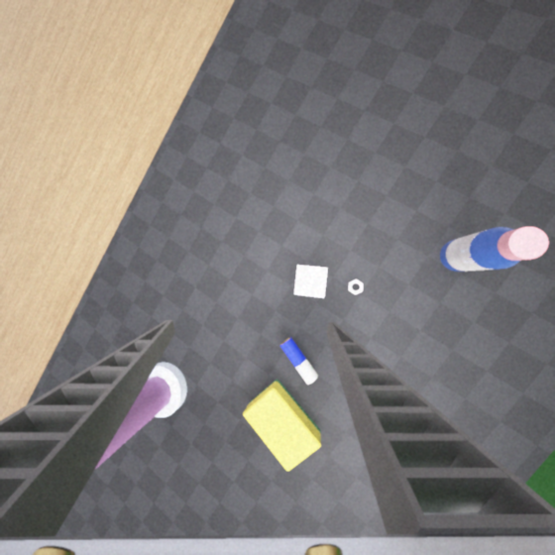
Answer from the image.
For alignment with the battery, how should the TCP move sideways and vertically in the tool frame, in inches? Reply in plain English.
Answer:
1.9 inches right and 7.2 inches down to line up with the battery.
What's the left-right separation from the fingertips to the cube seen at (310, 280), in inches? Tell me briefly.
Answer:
For the cube seen at (310, 280): 2.4 inches right.
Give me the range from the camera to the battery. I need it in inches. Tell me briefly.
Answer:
About 12.5 inches from the camera.
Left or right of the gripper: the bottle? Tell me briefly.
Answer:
Right!
